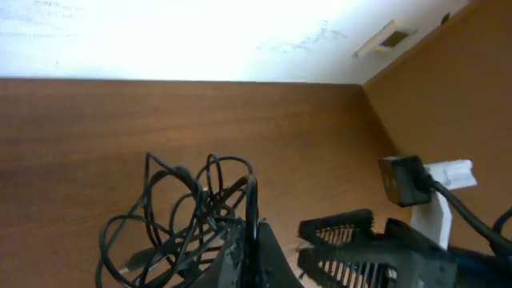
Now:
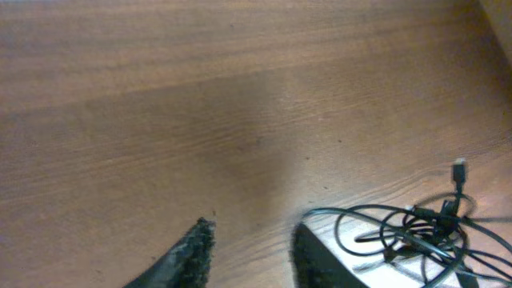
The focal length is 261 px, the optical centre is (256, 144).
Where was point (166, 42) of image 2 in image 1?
[93, 120]
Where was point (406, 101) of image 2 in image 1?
[311, 171]
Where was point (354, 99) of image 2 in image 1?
[263, 170]
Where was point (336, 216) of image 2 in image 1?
hidden
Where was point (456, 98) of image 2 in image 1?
[353, 168]
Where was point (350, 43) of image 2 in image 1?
[262, 124]
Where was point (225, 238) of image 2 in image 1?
out of view
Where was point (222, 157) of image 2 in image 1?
[133, 223]
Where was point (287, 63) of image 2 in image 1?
[204, 139]
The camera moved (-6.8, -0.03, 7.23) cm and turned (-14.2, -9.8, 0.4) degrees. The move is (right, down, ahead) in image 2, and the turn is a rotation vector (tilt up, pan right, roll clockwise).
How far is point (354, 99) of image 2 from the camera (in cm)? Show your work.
Match in image 1: (263, 170)
Lens distortion: small
With the camera's turn undone = (263, 170) rotated by (14.2, 9.8, -0.4) degrees = (309, 104)
Parallax in x = 309 − 354 = -45 px
Pixels from centre = 309 − 256 = 53 px
Depth = (focal length × move right − pixels from centre × move ahead) ÷ parallax = (261 × (-6.8) − 53 × 7.23) ÷ (-45) = (-1774.8 − 383.19) ÷ (-45) = -2157.99 ÷ (-45) = 48.0 cm
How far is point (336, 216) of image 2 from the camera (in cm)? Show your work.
Match in image 1: hidden, so can't triangulate
Estimated depth ≈ 40.7 cm
